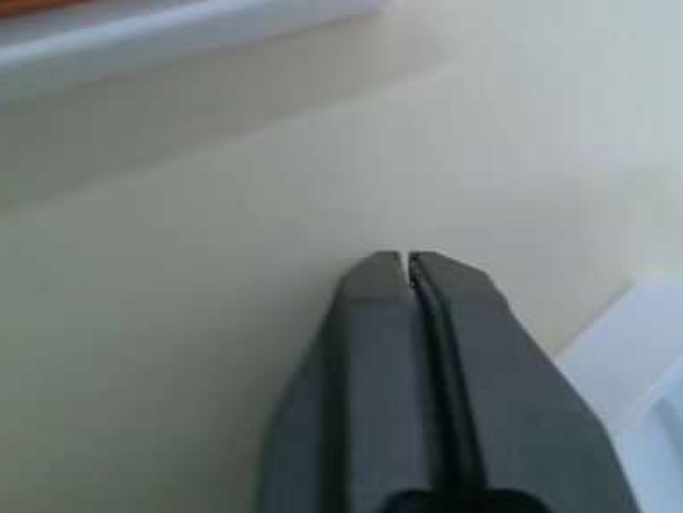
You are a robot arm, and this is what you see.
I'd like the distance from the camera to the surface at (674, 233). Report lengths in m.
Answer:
0.140 m.
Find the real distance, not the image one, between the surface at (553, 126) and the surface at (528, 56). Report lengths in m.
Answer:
0.013 m.
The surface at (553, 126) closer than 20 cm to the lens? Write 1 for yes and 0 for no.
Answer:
1
